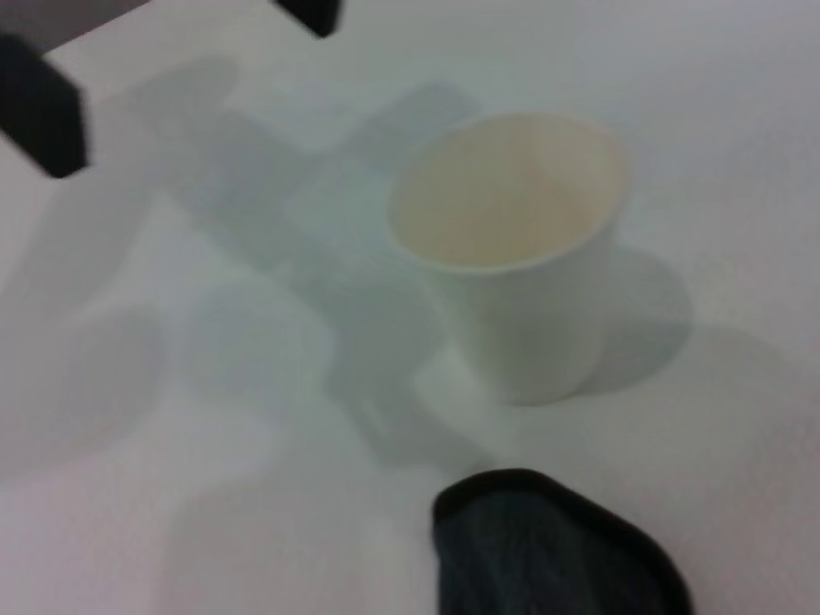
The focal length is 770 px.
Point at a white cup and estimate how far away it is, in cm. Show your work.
Position in the image: (505, 210)
Endpoints: (480, 378), (524, 114)
Apparent span = √((524 − 480)² + (378 − 114)²) = 268 px
Actual span ≈ 9.3 cm
Distance from the camera = focal length × actual span / apparent span = 770 × 9.3 / 268 = 26.7 cm
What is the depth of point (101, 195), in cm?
42.9
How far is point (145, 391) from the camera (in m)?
0.33
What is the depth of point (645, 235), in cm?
32.2
